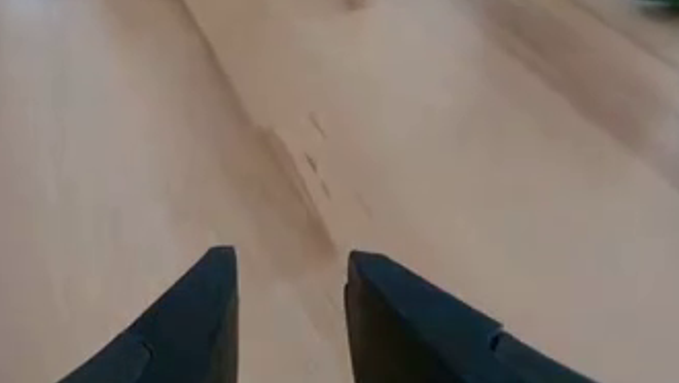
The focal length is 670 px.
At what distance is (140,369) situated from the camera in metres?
0.065

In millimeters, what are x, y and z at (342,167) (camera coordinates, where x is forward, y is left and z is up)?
(244, 0, 9)

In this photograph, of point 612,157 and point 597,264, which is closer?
point 597,264

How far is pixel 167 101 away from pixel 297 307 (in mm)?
121

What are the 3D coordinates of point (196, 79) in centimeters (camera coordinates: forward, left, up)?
(28.6, 6.3, 4.9)

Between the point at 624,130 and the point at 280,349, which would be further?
the point at 624,130

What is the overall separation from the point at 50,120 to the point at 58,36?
0.073 metres

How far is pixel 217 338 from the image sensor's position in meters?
0.074

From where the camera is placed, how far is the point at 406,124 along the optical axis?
26.1 cm

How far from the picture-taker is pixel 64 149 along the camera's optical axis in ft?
0.835

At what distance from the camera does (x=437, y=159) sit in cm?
24.6

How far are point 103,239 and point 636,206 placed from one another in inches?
6.85

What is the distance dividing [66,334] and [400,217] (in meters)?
0.112

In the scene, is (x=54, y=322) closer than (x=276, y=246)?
Yes

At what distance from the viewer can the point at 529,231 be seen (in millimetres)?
221

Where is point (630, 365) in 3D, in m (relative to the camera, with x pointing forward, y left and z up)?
(0.188, -0.074, -0.045)

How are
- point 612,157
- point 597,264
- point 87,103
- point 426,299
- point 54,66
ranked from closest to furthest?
point 426,299, point 597,264, point 612,157, point 87,103, point 54,66

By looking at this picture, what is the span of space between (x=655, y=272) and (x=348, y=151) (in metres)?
0.103

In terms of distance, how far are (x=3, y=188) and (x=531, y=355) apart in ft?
0.728

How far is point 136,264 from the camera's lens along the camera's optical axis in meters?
0.212

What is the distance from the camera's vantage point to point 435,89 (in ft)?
0.907

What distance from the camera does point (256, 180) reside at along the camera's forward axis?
240mm

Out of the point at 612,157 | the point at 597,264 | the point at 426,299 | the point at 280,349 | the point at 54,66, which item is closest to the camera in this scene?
the point at 426,299
